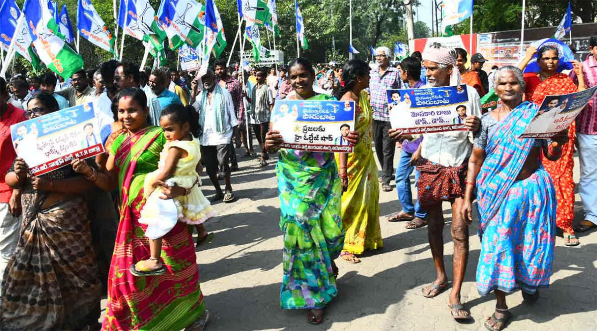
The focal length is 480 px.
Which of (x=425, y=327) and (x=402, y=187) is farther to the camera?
(x=402, y=187)

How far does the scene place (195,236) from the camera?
594 centimetres

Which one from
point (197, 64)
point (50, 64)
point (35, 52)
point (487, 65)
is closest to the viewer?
point (50, 64)

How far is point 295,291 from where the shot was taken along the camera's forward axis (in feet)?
12.0

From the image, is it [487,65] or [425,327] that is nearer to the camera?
[425,327]

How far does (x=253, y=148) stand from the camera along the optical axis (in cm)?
1239

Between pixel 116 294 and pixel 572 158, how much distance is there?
4.85 meters

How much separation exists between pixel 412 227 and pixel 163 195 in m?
3.41

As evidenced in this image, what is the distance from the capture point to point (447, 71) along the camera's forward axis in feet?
12.1

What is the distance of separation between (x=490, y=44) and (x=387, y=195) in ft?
49.7

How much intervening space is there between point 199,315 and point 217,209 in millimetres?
3517

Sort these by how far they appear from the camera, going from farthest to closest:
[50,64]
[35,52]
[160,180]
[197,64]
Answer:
[35,52], [197,64], [50,64], [160,180]

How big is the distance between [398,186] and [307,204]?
102 inches

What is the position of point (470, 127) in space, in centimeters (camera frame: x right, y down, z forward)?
(118, -26, 327)

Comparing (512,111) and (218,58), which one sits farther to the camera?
(218,58)

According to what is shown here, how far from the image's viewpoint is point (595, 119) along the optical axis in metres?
4.99

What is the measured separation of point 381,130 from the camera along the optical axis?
739 centimetres

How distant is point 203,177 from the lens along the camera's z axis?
923 cm

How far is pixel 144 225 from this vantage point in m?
3.19

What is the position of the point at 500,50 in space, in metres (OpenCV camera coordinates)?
(8.25, -4.70, 19.50)

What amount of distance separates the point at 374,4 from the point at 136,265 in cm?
4347

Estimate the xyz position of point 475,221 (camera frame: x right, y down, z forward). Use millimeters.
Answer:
(2156, 680, 5812)

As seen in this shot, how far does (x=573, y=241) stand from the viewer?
4840 millimetres
